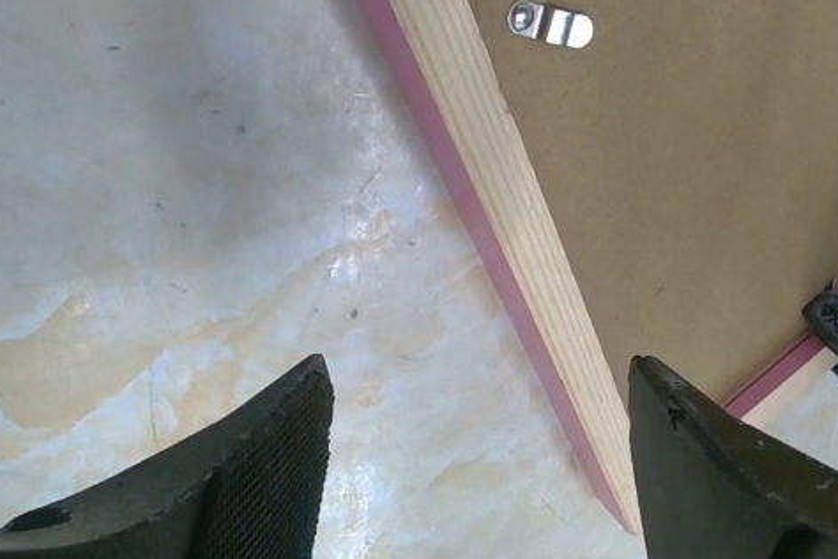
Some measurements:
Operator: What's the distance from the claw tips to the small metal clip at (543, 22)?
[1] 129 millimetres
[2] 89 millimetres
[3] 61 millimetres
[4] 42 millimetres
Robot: [2]
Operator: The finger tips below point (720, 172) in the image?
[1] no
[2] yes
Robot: [2]
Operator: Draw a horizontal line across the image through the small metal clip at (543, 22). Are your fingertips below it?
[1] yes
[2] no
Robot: [1]
